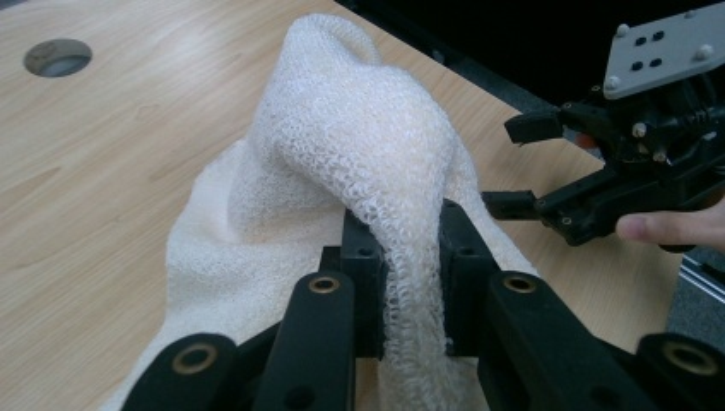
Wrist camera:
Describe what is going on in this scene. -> A black gripper is holding a folded, cream-white textured cloth above a light wooden table. On the right, a second black gripper is open, with part of a person's hand beside it. A round hole can be seen in the tabletop at the upper left.
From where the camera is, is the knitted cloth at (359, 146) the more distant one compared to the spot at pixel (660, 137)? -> No
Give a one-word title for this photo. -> Gripping
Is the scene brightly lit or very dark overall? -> Fairly bright, with a dark area at the top right
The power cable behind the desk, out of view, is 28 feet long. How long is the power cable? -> 28 feet
